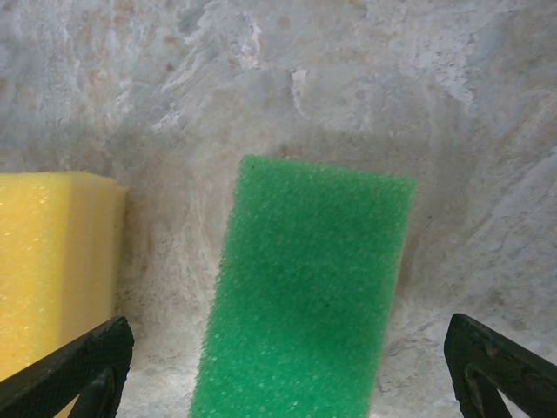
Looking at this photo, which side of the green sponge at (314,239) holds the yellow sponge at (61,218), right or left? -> Left.
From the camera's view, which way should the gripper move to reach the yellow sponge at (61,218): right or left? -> Left.
